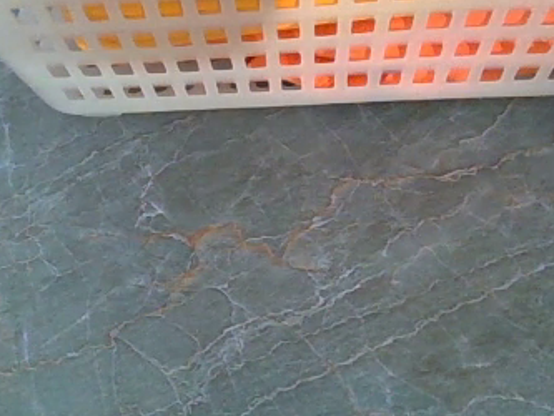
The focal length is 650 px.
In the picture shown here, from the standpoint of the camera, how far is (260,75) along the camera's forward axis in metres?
0.205

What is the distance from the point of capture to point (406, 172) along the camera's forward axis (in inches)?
8.43

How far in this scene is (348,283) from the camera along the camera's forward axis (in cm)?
19.1

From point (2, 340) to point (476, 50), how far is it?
163 mm

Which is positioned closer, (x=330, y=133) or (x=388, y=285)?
(x=388, y=285)

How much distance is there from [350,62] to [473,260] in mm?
69

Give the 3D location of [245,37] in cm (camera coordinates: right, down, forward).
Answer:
(-0.9, -5.0, 18.6)

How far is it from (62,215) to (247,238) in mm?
63

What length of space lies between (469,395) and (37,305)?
0.405 feet

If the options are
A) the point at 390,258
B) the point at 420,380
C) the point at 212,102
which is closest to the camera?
the point at 420,380

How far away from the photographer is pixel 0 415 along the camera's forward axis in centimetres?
17.1

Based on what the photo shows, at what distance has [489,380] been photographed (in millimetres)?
172

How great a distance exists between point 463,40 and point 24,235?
0.148m

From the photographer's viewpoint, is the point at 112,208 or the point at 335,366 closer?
the point at 335,366

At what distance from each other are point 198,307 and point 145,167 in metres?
0.058

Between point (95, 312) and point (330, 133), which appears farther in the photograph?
point (330, 133)

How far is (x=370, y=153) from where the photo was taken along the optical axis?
220mm

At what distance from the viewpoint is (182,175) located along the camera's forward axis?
218 millimetres

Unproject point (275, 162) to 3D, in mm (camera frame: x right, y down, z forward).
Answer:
(-1, -16, 219)

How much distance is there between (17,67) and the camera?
203 millimetres

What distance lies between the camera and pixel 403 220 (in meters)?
0.203

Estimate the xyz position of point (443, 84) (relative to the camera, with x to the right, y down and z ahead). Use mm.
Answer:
(53, -40, 211)

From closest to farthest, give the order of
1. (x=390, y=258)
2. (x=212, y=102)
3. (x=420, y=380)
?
(x=420, y=380)
(x=390, y=258)
(x=212, y=102)
